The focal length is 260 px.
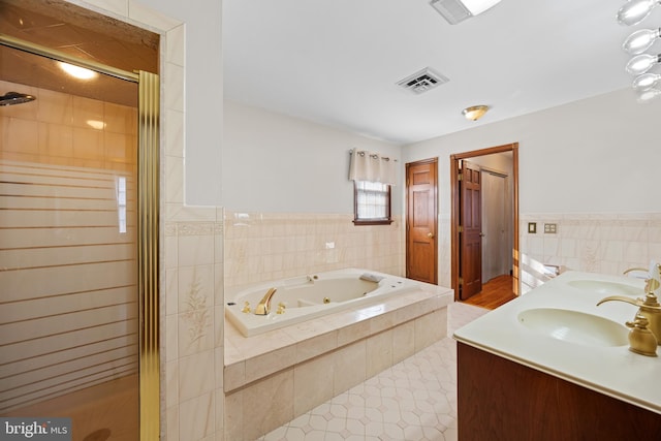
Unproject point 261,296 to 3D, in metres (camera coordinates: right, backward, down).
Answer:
(-0.64, -2.42, 0.71)

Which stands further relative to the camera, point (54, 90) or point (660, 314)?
point (54, 90)

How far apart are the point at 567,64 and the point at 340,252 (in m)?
2.73

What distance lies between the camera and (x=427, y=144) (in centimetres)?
388

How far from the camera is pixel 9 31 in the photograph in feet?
3.23

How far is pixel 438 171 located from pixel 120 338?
377 centimetres

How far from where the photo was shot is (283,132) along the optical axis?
2.95 metres

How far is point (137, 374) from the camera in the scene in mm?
1139

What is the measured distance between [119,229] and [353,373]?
164 centimetres

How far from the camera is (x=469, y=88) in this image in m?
2.34

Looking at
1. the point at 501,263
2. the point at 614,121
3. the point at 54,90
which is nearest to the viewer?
the point at 54,90

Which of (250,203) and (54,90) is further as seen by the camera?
(250,203)

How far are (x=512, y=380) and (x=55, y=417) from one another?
5.75ft

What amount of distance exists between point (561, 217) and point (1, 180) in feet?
13.3

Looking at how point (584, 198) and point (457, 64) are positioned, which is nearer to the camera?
point (457, 64)

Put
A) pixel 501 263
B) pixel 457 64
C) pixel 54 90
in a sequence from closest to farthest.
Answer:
1. pixel 54 90
2. pixel 457 64
3. pixel 501 263

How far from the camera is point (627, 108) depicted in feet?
7.61

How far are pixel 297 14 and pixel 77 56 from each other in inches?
42.8

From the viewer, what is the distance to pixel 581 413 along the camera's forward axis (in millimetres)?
611

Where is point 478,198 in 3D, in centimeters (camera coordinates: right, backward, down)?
(228, -399, -33)

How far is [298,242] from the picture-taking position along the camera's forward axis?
3.05 meters

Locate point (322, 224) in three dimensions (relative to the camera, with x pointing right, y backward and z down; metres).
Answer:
(-0.10, -3.27, 0.05)

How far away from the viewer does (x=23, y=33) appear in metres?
1.00
